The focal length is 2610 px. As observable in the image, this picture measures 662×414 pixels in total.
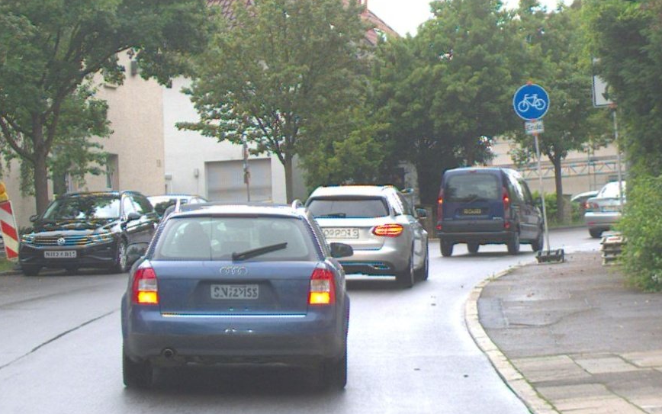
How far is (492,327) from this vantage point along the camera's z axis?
26.9 m

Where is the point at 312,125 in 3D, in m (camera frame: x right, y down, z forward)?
(-0.48, -2.10, 67.46)

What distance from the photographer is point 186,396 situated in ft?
62.8

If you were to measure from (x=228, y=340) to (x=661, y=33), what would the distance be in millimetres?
16640

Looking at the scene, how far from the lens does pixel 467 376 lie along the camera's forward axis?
829 inches

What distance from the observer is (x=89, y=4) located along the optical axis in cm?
5133

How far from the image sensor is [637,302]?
29.1 meters

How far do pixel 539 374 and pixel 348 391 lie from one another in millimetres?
2002

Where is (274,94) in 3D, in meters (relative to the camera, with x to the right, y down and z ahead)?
(-1.44, -2.82, 66.27)

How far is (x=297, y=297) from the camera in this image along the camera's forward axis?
62.0ft

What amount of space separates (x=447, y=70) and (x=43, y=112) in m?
23.8

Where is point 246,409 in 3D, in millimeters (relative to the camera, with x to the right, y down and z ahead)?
(-578, 1381, 17946)

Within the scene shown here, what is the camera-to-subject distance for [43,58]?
49537 mm

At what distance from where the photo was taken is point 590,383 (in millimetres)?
19697

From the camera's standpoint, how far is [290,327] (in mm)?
18891
